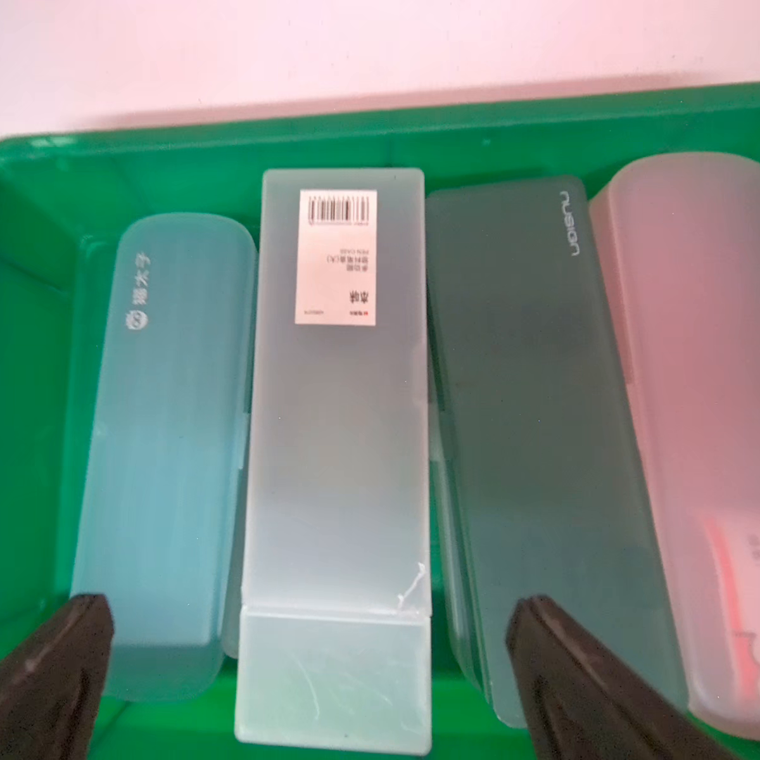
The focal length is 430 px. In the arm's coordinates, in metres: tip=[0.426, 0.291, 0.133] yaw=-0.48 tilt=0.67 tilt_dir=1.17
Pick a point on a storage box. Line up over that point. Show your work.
Storage box: at (66, 191)
Going straight down, the gripper lands at: (338, 560)
Offset right in the image ~ -0.136 m
Offset up in the image ~ 0.158 m
Image right, in the arm's axes = (cos(yaw), sin(yaw)) = (cos(-0.48), sin(-0.48)) = (0.887, -0.462)
Image up, in the arm's axes = (-sin(yaw), cos(yaw)) = (0.462, 0.887)
Move = offset right * image right + offset up * image up = -0.136 * (0.887, -0.462) + 0.158 * (0.462, 0.887) = (-0.048, 0.203) m
New position = tip + move = (0.426, 0.291) + (-0.048, 0.203) = (0.378, 0.494) m
Distance to move = sqrt((-0.048)**2 + 0.203**2) = 0.209 m
Already lined up (within 0.02 m)? 0.209 >= 0.02, so no
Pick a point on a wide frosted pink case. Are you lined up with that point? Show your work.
Wide frosted pink case: at (703, 283)
Going straight down, the gripper lands at: (338, 560)
Offset right in the image ~ 0.154 m
Offset up in the image ~ 0.104 m
Image right, in the arm's axes = (cos(yaw), sin(yaw)) = (cos(-0.48), sin(-0.48)) = (0.887, -0.462)
Image up, in the arm's axes = (-sin(yaw), cos(yaw)) = (0.462, 0.887)
Move = offset right * image right + offset up * image up = 0.154 * (0.887, -0.462) + 0.104 * (0.462, 0.887) = (0.185, 0.021) m
New position = tip + move = (0.426, 0.291) + (0.185, 0.021) = (0.611, 0.312) m
Distance to move = sqrt(0.185**2 + 0.021**2) = 0.186 m
Lined up (within 0.02 m)? 0.186 >= 0.02, so no
